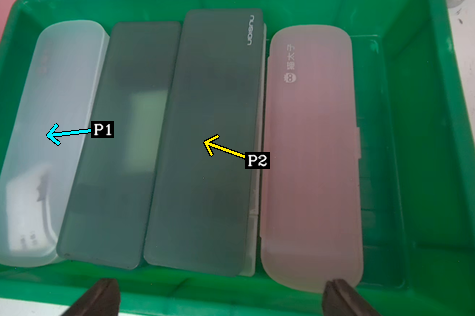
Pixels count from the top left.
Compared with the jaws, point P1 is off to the left.
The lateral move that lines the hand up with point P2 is 2 centimetres left.
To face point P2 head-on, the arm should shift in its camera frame up.
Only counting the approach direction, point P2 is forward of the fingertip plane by 11 centimetres.
